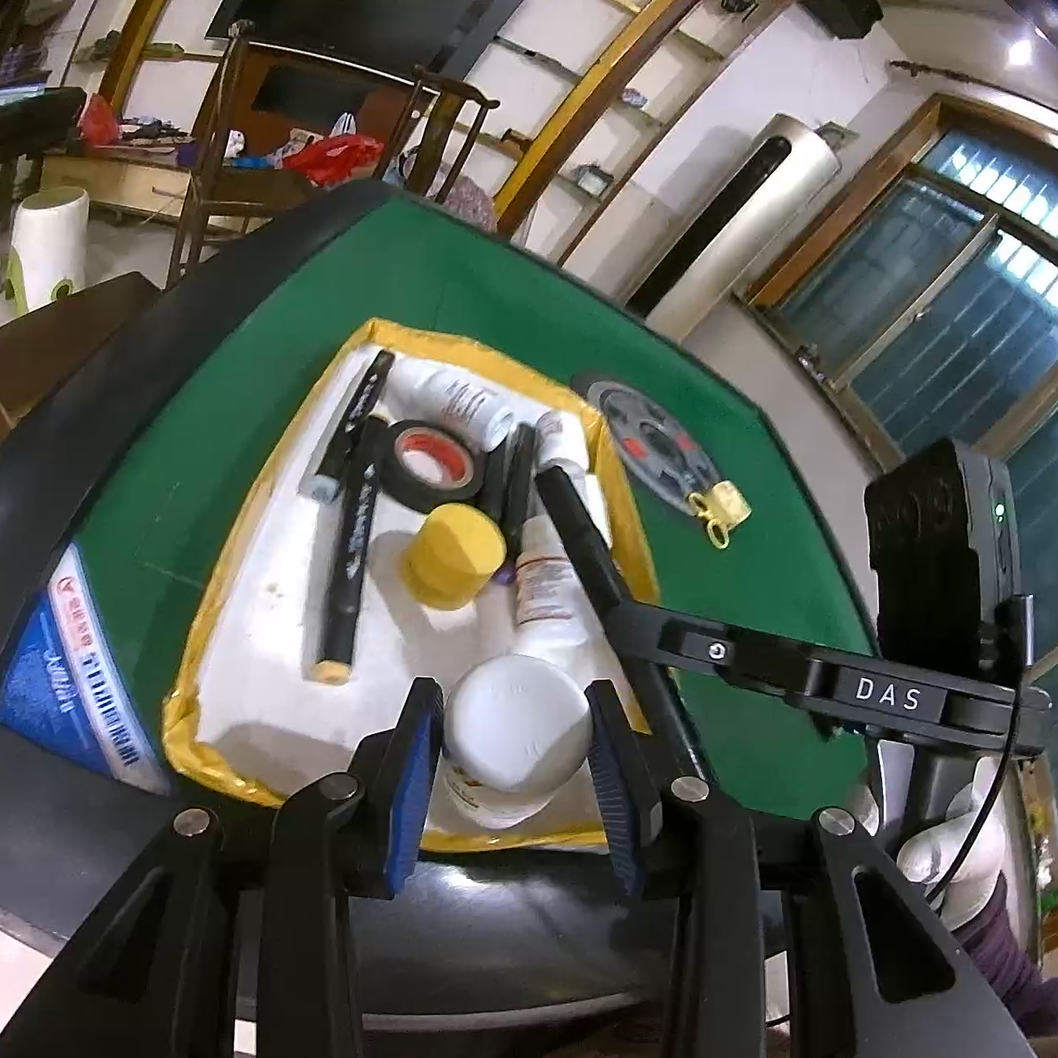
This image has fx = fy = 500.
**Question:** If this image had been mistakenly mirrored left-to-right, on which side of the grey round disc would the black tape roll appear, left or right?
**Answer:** right

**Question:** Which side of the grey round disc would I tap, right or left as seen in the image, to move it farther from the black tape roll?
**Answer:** left

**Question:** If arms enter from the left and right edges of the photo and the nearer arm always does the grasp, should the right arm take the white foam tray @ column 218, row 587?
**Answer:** no

